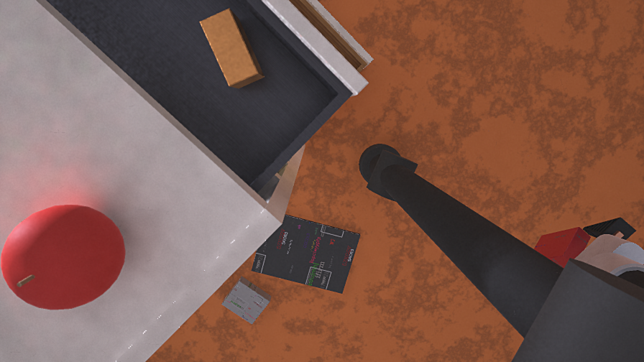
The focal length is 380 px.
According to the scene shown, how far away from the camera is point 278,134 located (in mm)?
376

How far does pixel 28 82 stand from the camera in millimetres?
257

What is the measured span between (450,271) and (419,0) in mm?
622

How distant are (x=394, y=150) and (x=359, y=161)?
8.0cm

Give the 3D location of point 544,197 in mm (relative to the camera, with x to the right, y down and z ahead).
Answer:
(520, 39, 886)

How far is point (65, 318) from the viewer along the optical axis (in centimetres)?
29.1

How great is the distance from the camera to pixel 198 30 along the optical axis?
0.357 meters

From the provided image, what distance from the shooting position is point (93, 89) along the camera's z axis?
0.259 m

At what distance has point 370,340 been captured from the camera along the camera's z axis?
951 mm

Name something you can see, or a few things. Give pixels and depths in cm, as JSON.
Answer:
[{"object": "box", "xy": [563, 245], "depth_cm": 61.6}, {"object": "block", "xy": [232, 49], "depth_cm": 32.1}, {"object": "book", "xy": [307, 253], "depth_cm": 89.4}]

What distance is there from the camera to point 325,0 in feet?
2.615

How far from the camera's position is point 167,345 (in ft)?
3.105

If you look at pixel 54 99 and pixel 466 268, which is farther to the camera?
pixel 466 268

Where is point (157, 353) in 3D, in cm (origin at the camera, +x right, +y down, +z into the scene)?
(-41.2, 43.2, 95.0)

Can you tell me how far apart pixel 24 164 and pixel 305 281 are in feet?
2.324

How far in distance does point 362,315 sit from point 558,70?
720 millimetres

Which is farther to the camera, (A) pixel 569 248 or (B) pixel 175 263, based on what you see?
(A) pixel 569 248

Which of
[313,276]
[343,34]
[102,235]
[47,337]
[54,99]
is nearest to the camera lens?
[102,235]
